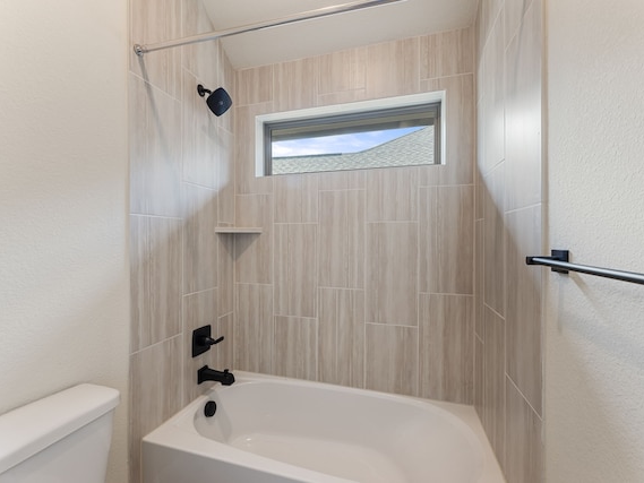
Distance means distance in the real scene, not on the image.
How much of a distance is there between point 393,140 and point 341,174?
391mm

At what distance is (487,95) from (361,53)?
0.75m

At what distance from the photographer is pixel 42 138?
877 mm

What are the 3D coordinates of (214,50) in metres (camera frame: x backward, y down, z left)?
(-1.65, -1.09, 0.61)

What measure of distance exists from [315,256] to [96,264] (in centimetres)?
103

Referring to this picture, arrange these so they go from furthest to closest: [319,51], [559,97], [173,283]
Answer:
[319,51]
[173,283]
[559,97]

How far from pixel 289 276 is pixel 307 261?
15cm

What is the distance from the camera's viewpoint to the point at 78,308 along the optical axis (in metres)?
0.97

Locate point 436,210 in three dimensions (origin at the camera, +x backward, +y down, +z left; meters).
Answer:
(-1.55, -0.16, -0.62)

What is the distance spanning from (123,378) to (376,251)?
1278 millimetres

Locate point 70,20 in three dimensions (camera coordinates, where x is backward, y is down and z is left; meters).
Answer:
(-0.95, -0.73, 0.82)

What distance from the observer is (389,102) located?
166cm

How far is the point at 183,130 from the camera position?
1.43m

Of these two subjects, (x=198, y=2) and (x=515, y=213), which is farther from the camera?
(x=198, y=2)

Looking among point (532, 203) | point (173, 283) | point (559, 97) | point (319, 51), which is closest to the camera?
point (559, 97)

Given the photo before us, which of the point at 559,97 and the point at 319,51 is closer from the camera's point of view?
the point at 559,97

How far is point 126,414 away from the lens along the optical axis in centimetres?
113

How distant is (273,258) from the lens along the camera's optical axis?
180 centimetres

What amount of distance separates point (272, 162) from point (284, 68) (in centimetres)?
57

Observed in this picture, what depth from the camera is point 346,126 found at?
1.83 m

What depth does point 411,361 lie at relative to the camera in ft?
5.18

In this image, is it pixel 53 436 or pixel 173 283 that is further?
pixel 173 283

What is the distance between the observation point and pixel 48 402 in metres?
0.85
